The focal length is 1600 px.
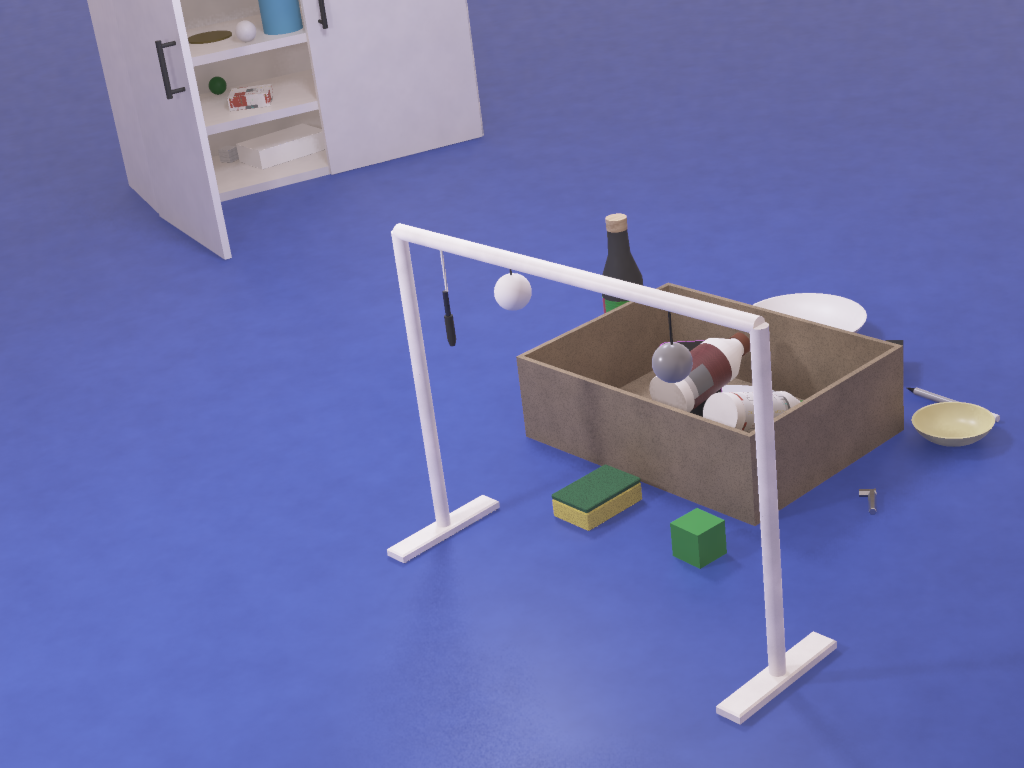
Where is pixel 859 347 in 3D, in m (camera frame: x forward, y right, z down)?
(2.068, 0.449, -0.047)

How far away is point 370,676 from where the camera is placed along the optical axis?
1714 mm

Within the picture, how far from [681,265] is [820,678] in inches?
46.09

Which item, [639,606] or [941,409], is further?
[941,409]

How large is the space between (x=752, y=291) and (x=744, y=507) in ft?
2.35

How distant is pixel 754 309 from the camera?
218.4 cm

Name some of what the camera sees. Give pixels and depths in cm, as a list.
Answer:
- sponge (597, 497): 194.3 cm
- hex key (871, 499): 190.9 cm

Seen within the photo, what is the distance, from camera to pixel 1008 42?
145.66 inches

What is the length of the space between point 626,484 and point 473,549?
205 millimetres

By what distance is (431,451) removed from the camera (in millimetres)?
1914

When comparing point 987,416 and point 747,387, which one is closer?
point 987,416

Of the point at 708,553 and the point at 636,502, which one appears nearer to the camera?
the point at 708,553

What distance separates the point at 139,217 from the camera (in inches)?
128.32

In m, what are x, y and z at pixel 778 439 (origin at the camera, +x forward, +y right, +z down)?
(1.890, 0.314, 0.065)

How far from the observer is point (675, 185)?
3055 mm

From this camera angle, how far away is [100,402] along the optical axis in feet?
8.03

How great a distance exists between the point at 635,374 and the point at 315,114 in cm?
157.2

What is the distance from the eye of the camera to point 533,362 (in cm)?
210.6
